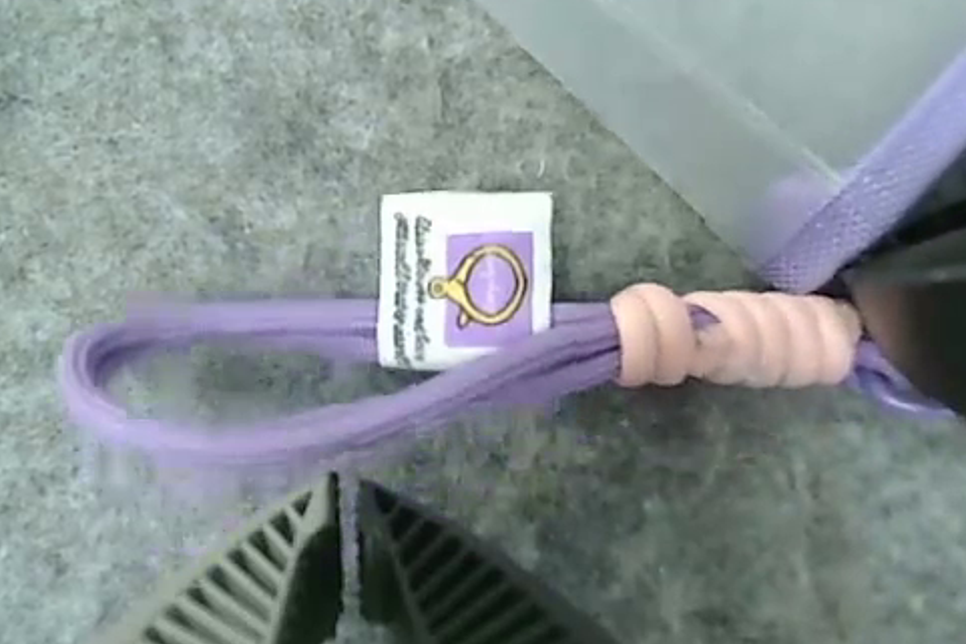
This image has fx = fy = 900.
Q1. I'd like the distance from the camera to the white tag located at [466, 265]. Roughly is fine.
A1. Looks like 0.15 metres.

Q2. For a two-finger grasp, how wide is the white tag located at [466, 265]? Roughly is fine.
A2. Around 0.03 metres, I'd say.

